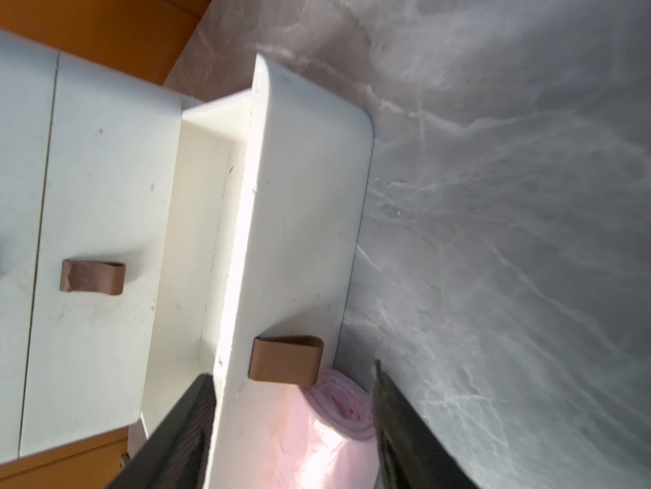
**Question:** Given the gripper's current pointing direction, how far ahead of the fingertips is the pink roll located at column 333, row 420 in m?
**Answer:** 0.021

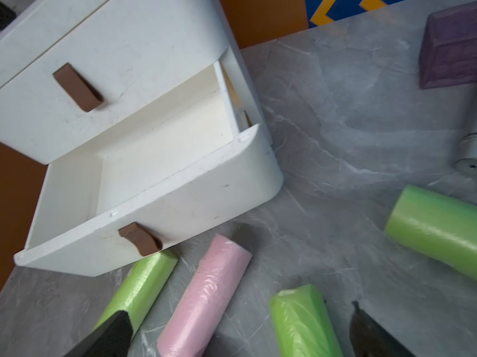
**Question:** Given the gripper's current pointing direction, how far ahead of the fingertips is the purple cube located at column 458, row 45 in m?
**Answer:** 0.212

